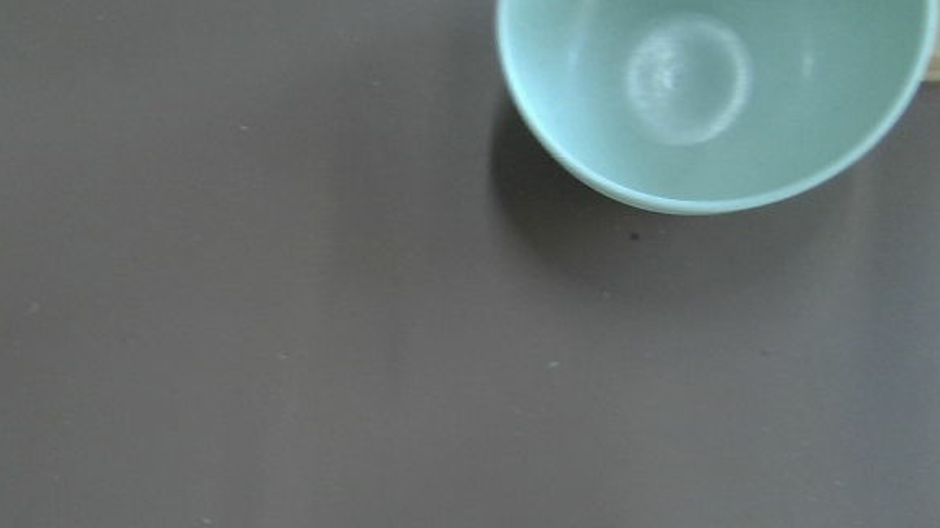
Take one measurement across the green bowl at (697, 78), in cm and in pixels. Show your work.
Real size ≈ 12.9 cm
Edges: (506, 79), (919, 79)
Size in the image = 919 − 506 = 413 px
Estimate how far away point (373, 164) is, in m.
0.312
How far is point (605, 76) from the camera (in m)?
0.297
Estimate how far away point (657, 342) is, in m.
0.290
